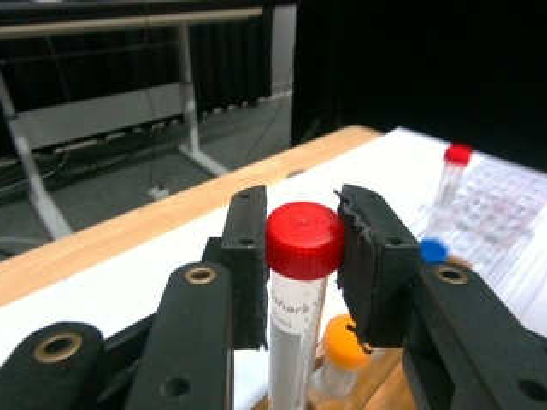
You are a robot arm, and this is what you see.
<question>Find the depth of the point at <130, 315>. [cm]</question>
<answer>That's 31.7 centimeters.</answer>
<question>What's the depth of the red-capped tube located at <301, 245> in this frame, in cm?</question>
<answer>Estimated at 8.8 centimeters.</answer>
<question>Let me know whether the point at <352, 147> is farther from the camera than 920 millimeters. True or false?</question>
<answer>False.</answer>
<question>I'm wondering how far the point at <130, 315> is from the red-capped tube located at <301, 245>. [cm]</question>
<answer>Straight line: 27.6 centimeters.</answer>
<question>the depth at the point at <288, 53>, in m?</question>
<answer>It's roughly 2.806 meters from the lens.</answer>
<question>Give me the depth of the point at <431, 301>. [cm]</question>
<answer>Somewhere near 6.5 centimeters.</answer>
